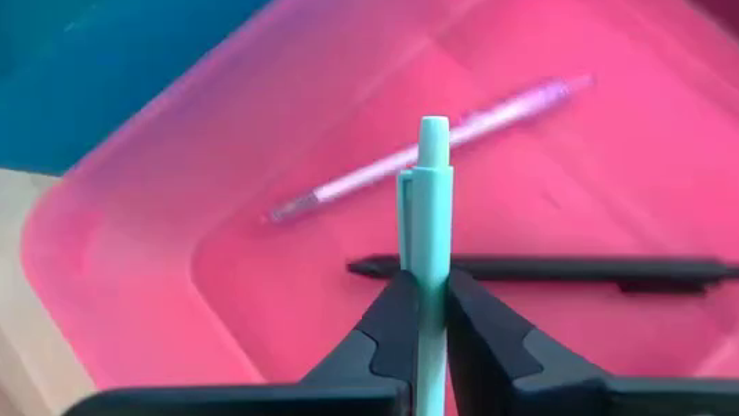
From the teal pen at pixel x=428, y=284 to the surface at x=155, y=230 it is 5.8 in.
From the lens, the teal pen at pixel x=428, y=284 is about 3.8 in away.
The surface at x=123, y=281 is farther from the camera than the surface at x=339, y=368 by 5.3 in.
As the crow flies, the surface at x=125, y=284 to the surface at x=361, y=25 is 6.1 in.
In this photo, of the surface at x=520, y=223 and the surface at x=361, y=25, the more distant one is the surface at x=361, y=25.
